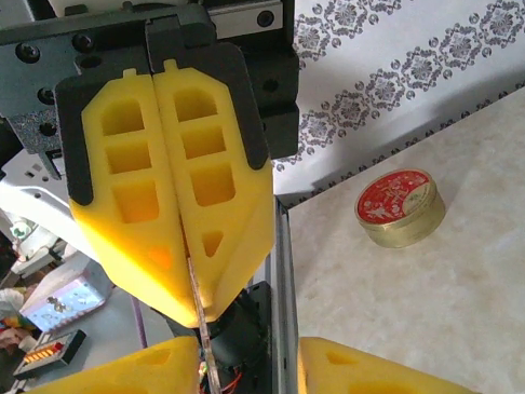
sideways offset of the round tin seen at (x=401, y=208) from fingertips - 176mm right
